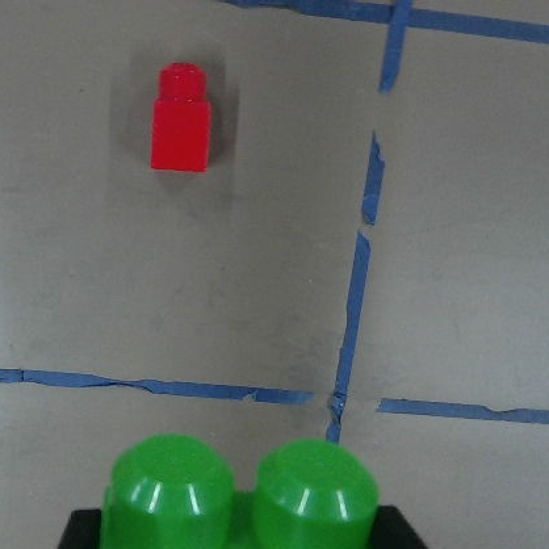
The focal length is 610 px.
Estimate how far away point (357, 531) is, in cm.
12.9
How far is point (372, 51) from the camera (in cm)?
35.3
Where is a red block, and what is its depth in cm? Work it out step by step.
Pixel: (183, 108)
Edges: (179, 169), (185, 63)
Size in the image = sqrt((185 - 179)**2 + (169 - 63)**2) = 106 px
Actual size ~ 5.7 cm
Distance = focal length * actual size / size in the image = 610 * 5.7 / 106 = 32.8 cm
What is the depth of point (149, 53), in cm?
34.9
